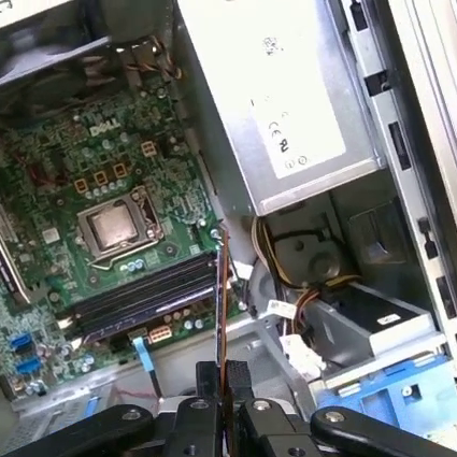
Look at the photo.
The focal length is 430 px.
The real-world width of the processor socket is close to 0.07 metres.
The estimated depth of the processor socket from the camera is 0.38 metres.
